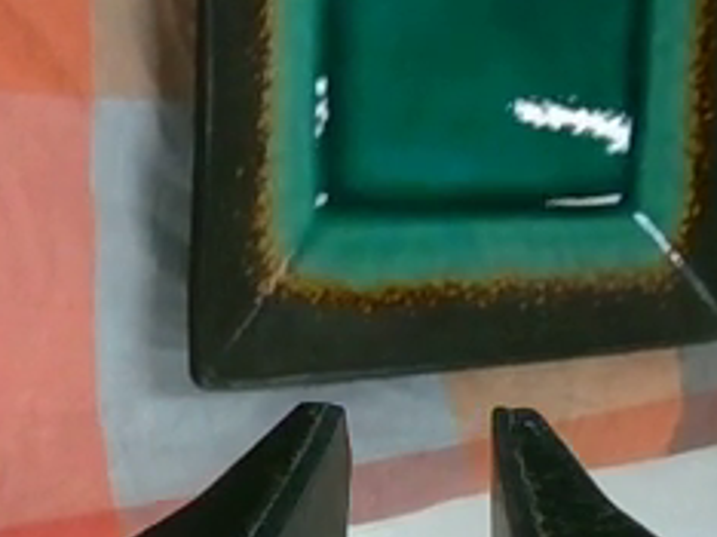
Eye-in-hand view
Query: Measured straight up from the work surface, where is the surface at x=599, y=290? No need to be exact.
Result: 17 mm
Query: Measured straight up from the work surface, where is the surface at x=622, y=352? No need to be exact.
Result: 20 mm
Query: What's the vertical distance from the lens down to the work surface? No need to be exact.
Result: 292 mm
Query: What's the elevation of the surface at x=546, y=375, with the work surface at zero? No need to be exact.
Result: 16 mm
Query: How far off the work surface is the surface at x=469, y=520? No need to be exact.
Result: 0 mm
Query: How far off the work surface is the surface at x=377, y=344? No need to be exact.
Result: 17 mm
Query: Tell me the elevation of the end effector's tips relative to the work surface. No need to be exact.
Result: 174 mm
